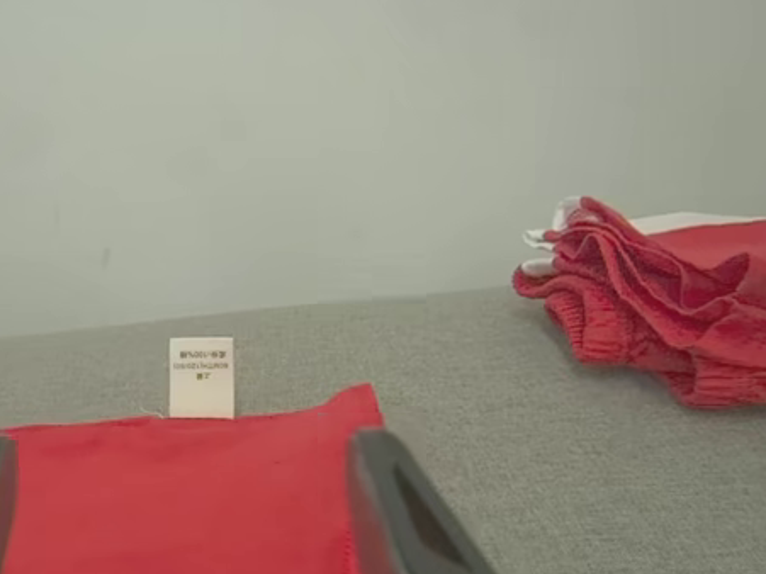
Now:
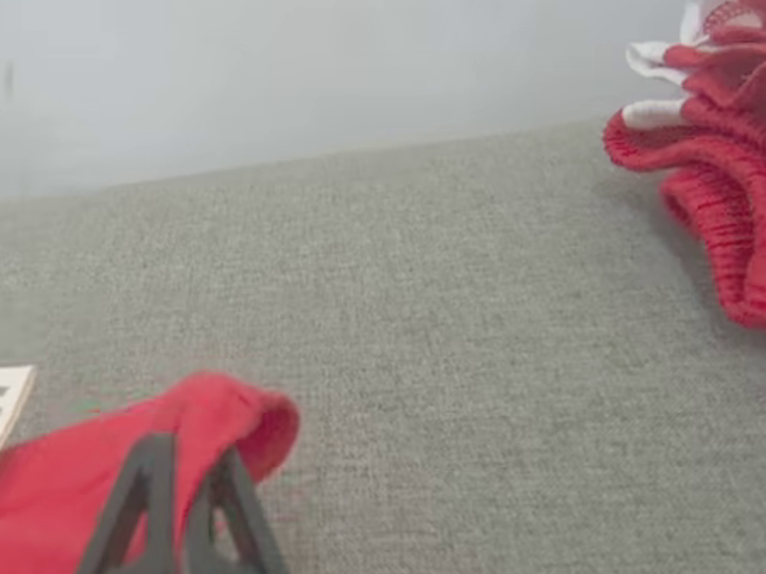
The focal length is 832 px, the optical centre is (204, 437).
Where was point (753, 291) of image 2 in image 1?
[587, 343]
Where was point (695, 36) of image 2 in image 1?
[560, 226]
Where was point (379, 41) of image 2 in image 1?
[369, 238]
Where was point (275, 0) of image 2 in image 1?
[299, 209]
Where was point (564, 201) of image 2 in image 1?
[492, 317]
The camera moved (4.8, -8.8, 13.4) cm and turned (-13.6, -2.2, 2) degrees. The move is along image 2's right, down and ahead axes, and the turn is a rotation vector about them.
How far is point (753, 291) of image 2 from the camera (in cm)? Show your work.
In image 1: (587, 343)
Lens distortion: too large to triangulate
Estimated depth ≈ 17.1 cm
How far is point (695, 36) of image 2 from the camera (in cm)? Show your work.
In image 1: (560, 226)
Lens distortion: too large to triangulate
Estimated depth ≈ 22.3 cm
